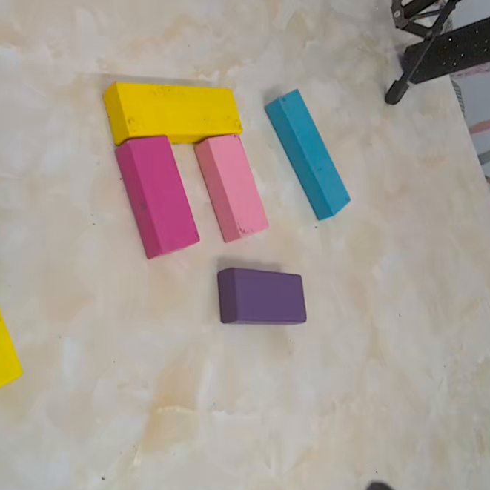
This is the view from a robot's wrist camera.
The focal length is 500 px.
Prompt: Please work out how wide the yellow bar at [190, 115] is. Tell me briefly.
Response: Just about 3.3 cm.

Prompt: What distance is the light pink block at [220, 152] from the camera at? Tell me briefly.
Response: Roughly 30.4 cm from the viewpoint.

